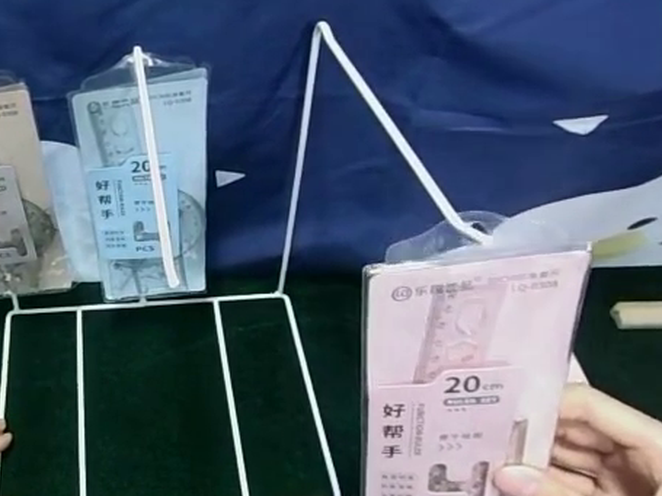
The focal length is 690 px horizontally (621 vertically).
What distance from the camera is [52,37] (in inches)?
16.65

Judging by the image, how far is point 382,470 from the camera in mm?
373

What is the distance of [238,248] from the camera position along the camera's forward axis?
62.9 cm

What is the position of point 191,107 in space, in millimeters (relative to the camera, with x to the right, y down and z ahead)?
(-85, -100, 446)

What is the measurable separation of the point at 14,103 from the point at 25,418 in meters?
0.292

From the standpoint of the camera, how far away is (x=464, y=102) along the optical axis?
1.682 feet

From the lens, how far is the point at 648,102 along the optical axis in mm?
499

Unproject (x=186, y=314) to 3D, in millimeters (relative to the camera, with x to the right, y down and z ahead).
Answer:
(-124, 66, 627)

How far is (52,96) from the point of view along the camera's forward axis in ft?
1.491

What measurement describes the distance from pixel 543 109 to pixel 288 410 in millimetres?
293

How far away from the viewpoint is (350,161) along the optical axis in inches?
22.22

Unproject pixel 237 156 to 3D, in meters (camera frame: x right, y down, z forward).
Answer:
(-0.070, -0.080, 0.554)

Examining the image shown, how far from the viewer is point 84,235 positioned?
22.88 inches

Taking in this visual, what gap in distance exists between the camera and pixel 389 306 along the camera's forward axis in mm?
320
